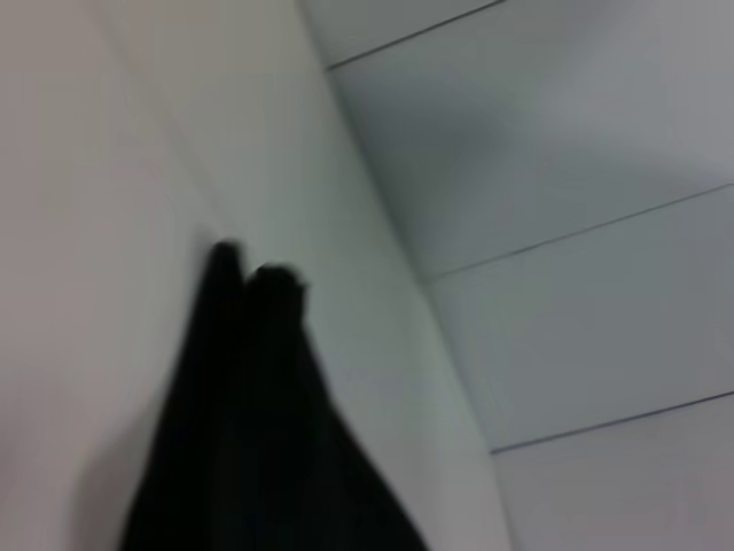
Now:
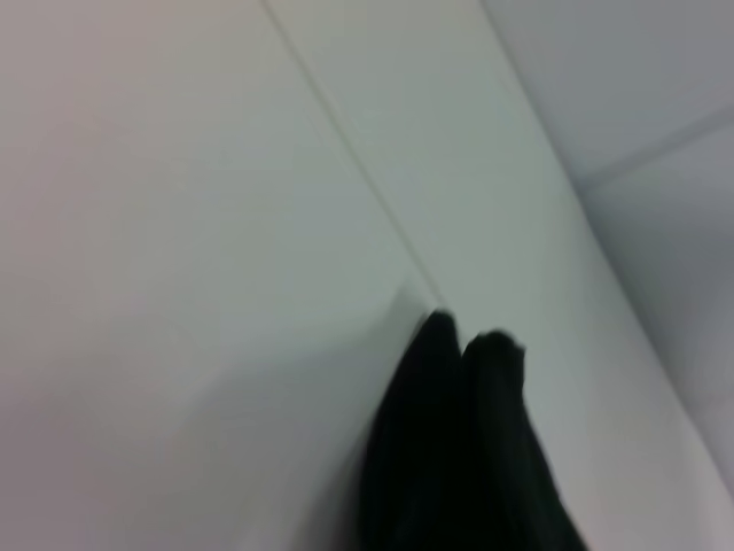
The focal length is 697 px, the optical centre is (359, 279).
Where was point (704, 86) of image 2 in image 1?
out of view
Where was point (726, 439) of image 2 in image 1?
[450, 306]
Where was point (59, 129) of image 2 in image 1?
out of view
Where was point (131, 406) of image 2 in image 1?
out of view
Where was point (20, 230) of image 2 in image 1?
out of view
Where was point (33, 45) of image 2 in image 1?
out of view
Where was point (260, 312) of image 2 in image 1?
out of view
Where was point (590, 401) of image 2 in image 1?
[327, 240]
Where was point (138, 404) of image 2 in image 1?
out of view
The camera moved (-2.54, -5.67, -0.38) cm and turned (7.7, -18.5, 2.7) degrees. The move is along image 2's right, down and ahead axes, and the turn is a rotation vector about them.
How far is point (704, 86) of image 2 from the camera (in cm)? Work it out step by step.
In image 1: out of view, so can't triangulate
Depth by eye ≈ 84.7 cm
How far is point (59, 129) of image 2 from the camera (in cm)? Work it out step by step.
In image 1: out of view, so can't triangulate
Depth by eye ≈ 18.9 cm
